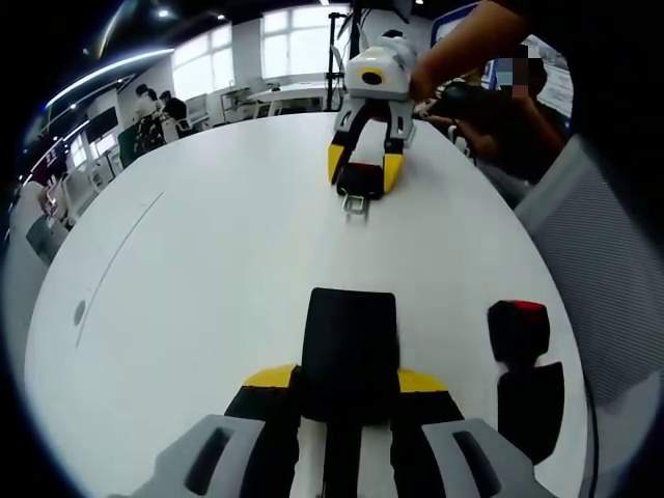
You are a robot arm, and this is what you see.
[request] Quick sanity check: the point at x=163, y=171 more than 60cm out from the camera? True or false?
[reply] false
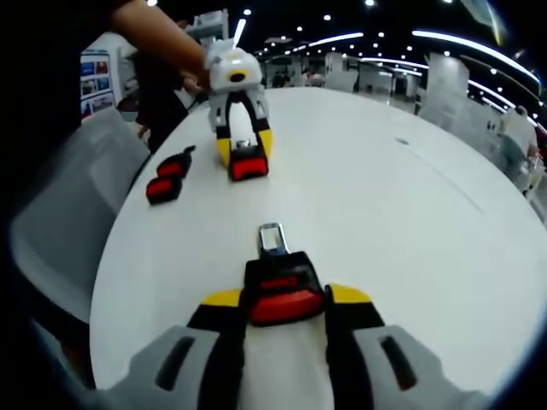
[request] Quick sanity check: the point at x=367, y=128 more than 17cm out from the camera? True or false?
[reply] true
